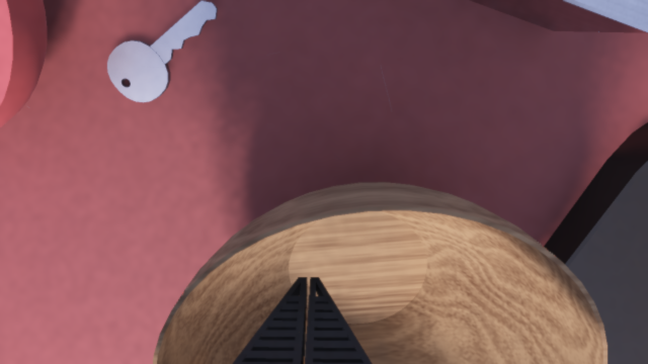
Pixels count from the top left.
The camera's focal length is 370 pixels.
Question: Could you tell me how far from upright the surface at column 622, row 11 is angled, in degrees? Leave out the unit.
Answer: 89

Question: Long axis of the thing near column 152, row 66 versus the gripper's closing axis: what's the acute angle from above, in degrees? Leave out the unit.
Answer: 45

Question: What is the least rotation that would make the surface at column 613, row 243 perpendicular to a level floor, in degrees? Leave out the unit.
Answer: 90

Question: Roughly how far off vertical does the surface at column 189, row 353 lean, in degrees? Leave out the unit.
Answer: 17

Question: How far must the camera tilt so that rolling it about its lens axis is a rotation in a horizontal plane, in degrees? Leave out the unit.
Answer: 23

